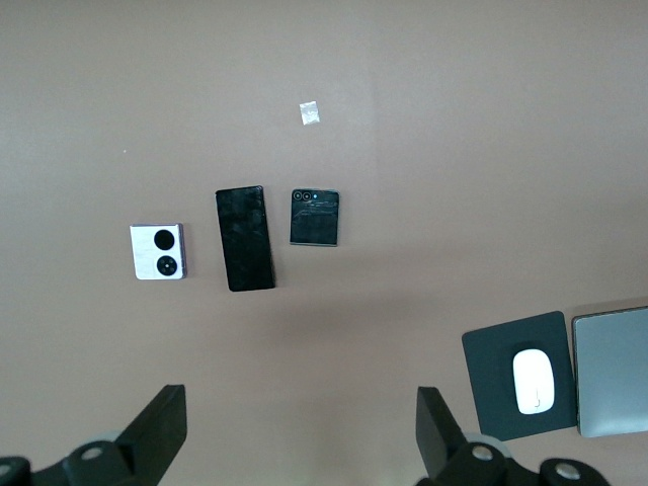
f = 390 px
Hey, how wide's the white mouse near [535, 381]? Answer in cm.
It measures about 6.0 centimeters.
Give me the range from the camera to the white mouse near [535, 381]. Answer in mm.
Roughly 612 millimeters from the viewpoint.
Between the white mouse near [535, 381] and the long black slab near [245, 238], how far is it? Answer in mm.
Approximately 503 millimeters.
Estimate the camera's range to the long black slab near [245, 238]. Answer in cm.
I'd estimate 59.3 centimeters.
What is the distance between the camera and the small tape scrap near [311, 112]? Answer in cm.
That's 56.5 centimeters.
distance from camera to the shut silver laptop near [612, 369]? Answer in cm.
Roughly 61.5 centimeters from the viewpoint.
